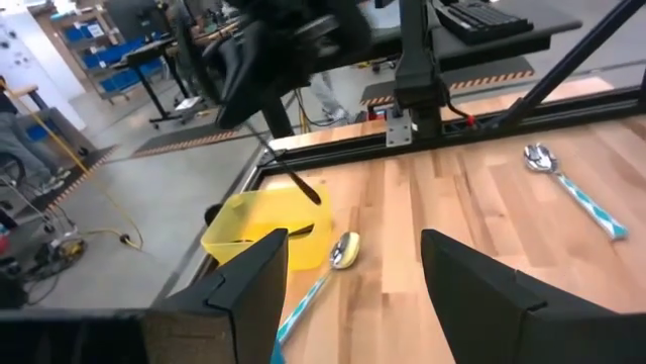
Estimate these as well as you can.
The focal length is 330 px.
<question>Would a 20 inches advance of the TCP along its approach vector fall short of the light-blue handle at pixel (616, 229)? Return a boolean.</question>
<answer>false</answer>
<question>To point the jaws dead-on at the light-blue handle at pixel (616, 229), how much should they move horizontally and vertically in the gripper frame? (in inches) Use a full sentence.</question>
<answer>To center the light-blue handle at pixel (616, 229) on the tool axis, the gripper moves 12.8 inches to the right and 4.8 inches down.</answer>
